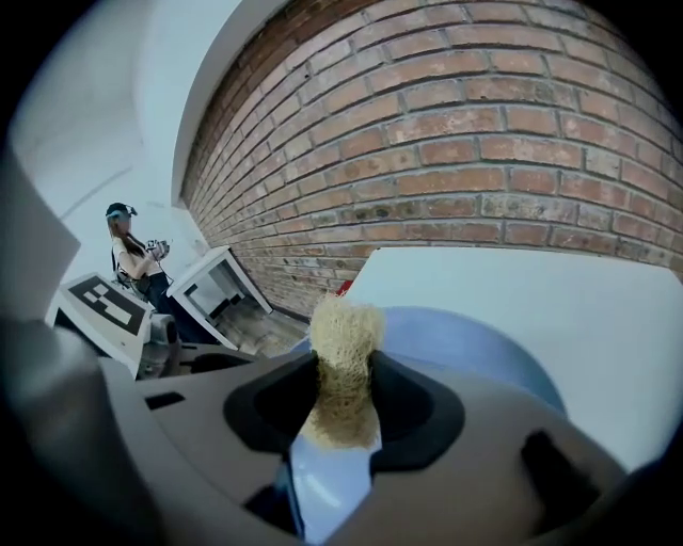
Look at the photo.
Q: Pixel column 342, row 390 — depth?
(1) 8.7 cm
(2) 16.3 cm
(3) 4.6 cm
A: 1
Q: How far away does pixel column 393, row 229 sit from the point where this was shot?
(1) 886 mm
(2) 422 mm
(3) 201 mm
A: 2
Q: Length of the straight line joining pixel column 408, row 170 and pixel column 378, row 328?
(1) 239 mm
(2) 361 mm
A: 2
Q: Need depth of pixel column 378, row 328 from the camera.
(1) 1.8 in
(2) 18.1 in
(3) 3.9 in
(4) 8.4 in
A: 3
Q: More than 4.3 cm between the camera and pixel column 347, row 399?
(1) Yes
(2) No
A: 1
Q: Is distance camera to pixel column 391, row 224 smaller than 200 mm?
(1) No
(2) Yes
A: 1
